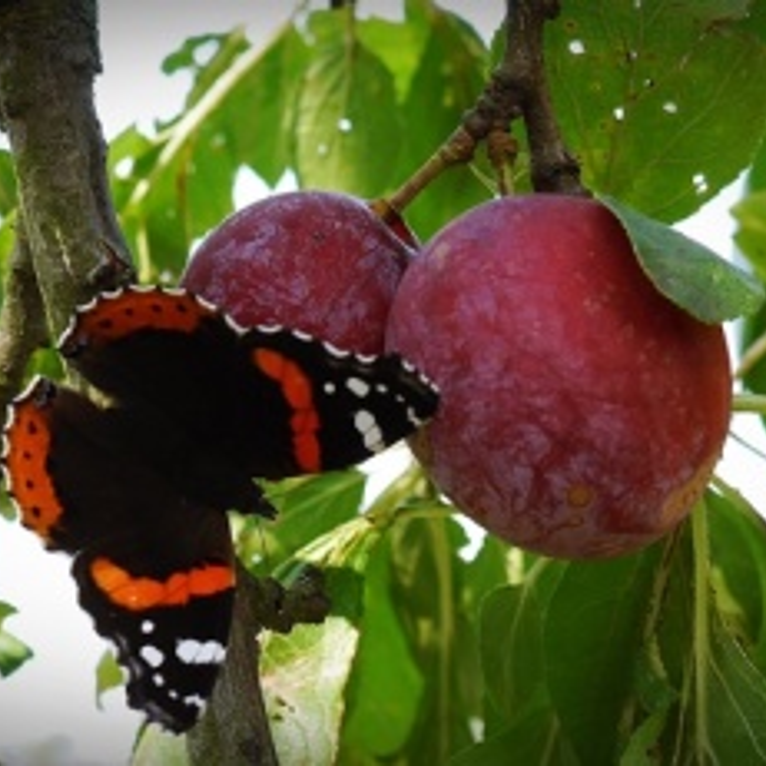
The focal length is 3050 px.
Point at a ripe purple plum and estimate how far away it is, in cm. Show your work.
Pixel: (562, 379)
Endpoints: (465, 213), (654, 538)
Size in pixels = √((654 − 465)² + (538 − 213)²) = 376 px
Real size ≈ 4.1 cm
Depth = focal length × real size ÷ size in pixels = 3050 × 4.1 ÷ 376 = 33.3 cm
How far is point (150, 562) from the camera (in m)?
0.331
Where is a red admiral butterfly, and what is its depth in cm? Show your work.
Pixel: (184, 465)
Endpoints: (87, 611), (276, 329)
Size in pixels = √((276 − 87)² + (611 − 329)²) = 339 px
Real size ≈ 3.7 cm
Depth = focal length × real size ÷ size in pixels = 3050 × 3.7 ÷ 339 = 33.3 cm
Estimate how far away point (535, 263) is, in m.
0.332
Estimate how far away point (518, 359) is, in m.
0.329
